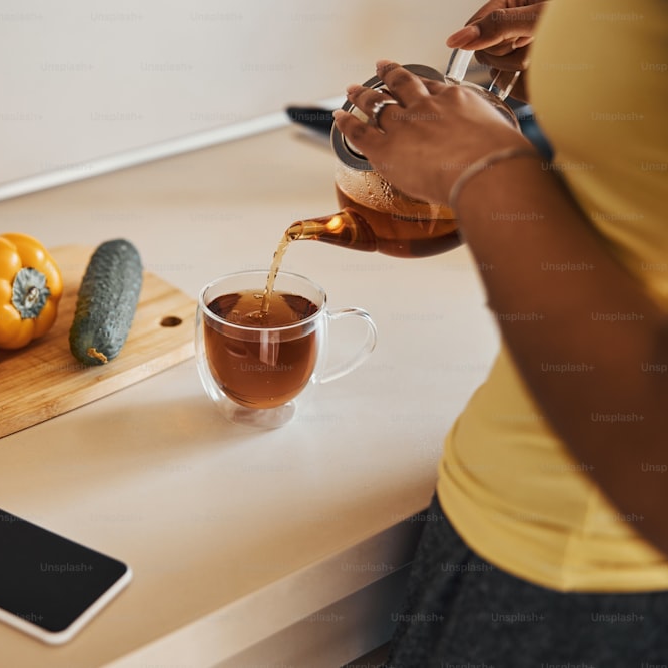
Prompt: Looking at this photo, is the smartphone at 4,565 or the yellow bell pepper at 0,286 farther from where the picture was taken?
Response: the yellow bell pepper

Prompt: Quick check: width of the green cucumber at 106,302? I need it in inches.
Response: approx. 1.7 in

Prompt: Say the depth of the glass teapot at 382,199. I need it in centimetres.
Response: approx. 98.3 cm

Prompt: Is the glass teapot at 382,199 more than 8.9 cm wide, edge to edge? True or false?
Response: true

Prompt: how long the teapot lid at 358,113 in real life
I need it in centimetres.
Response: approx. 8.1 cm

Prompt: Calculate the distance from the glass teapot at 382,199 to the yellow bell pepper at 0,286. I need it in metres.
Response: approx. 0.295 m

